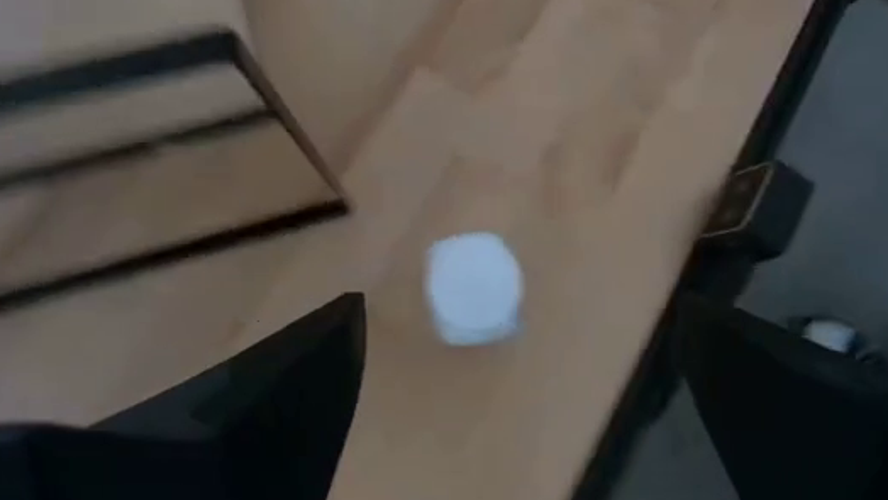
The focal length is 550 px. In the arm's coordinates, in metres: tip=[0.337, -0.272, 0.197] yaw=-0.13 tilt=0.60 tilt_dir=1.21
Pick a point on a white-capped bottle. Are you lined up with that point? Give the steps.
White-capped bottle: pixel (473, 288)
Spot straight below the gripper: (457, 341)
Gap right in the picture ≈ 0.005 m
Gap up in the picture ≈ 0.021 m
Picture right, in the arm's axes = (cos(yaw), sin(yaw)) = (cos(-0.13), sin(-0.13)) = (0.992, -0.130)
Picture up, in the arm's axes = (-sin(yaw), cos(yaw)) = (0.130, 0.992)
Move = gap right × picture right + gap up × picture up = 0.005 × (0.992, -0.130) + 0.021 × (0.130, 0.992) = (0.008, 0.020) m
New position = tip + move = (0.337, -0.272) + (0.008, 0.020) = (0.345, -0.252) m
Length of the move = √(0.008² + 0.020²) = 0.022 m
Lined up (within 0.02 m)? 0.022 ≥ 0.02, so no
